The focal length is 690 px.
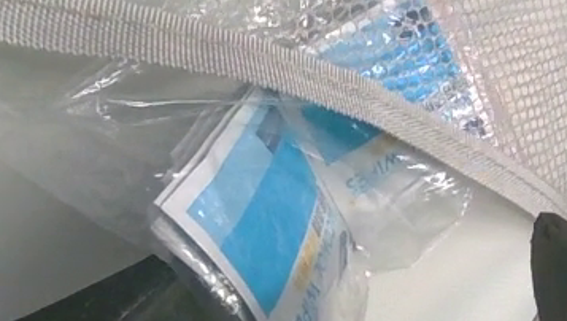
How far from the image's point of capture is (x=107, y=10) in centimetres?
12.1

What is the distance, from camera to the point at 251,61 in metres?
0.128

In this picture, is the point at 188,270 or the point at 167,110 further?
the point at 167,110

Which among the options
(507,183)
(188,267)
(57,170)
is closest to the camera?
(188,267)

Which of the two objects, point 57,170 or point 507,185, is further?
point 507,185

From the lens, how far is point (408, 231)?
163 mm

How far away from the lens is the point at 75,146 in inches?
5.22

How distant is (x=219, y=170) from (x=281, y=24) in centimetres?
4.3

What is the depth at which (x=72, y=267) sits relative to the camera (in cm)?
14.7

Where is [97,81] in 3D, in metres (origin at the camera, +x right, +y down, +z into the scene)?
(-0.033, -0.015, 0.133)

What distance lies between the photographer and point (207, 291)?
0.366 feet

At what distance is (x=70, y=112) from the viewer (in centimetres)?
13.3

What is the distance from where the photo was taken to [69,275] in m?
0.148

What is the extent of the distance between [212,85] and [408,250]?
66 mm

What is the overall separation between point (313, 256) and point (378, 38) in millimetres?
54

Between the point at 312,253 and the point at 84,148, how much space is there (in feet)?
0.149

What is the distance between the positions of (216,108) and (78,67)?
0.026m

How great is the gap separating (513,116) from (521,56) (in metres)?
0.017

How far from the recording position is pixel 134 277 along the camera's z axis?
0.346ft

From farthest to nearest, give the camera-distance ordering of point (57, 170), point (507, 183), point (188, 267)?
point (507, 183), point (57, 170), point (188, 267)

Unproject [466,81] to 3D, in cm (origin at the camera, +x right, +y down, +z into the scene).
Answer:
(4.6, -2.0, 16.9)

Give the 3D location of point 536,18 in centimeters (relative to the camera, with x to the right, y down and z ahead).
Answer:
(7.1, -4.0, 18.5)

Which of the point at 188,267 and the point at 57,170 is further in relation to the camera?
the point at 57,170
